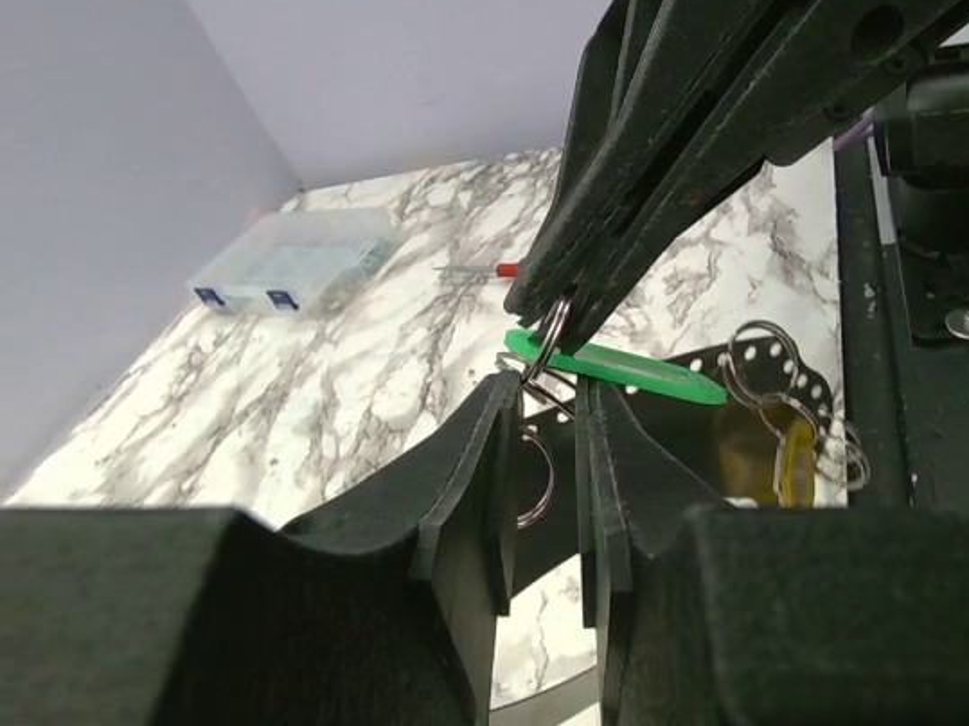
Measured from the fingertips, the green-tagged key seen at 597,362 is 0.013 meters away.
